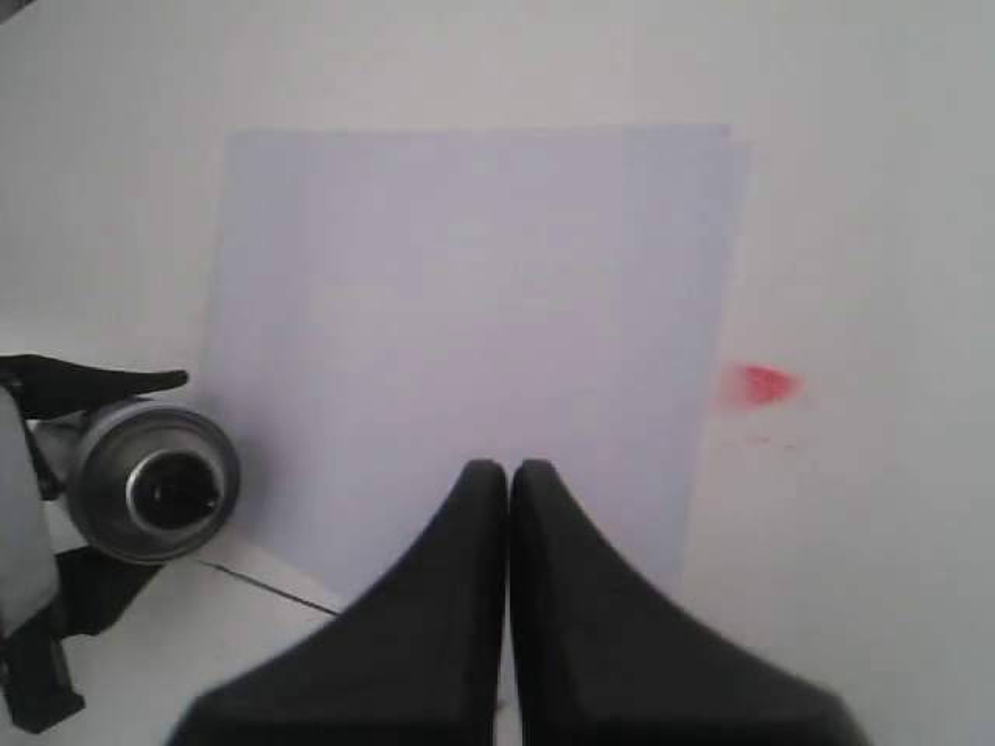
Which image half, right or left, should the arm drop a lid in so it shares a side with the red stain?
Right.
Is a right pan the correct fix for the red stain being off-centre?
Yes.
